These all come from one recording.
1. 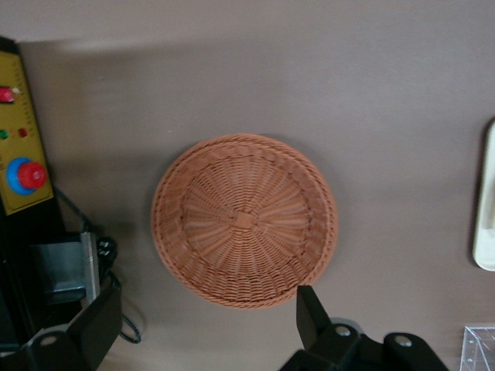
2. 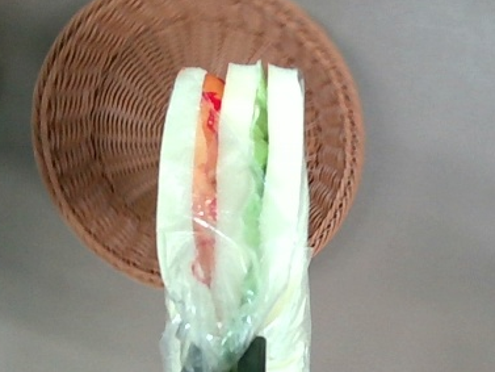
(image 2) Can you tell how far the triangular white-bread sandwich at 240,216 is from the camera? Around 15.7cm.
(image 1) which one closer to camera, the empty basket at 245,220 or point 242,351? Should be the empty basket at 245,220.
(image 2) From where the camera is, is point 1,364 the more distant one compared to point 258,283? Yes.
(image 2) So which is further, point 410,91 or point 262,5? Point 410,91 is deeper.
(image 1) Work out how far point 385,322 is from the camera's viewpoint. Around 56.0cm.
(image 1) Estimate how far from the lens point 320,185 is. 44.2cm or so.
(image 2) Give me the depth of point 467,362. Its depth is about 56.0cm.
